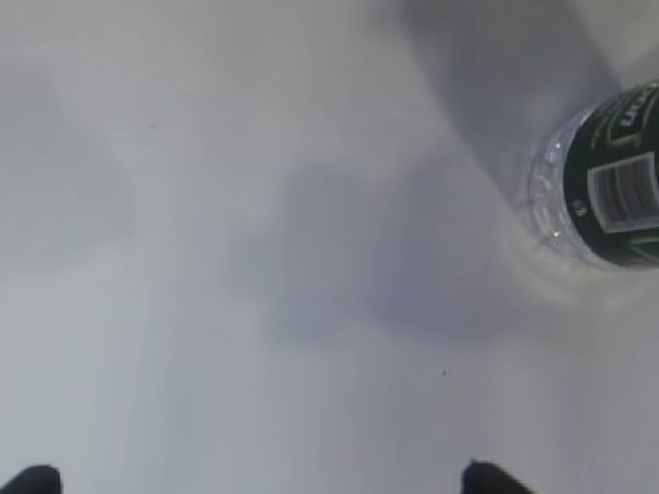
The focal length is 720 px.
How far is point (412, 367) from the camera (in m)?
0.26
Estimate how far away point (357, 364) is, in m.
0.26
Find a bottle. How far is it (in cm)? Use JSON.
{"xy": [621, 190], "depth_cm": 21.1}
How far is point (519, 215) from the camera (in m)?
0.27
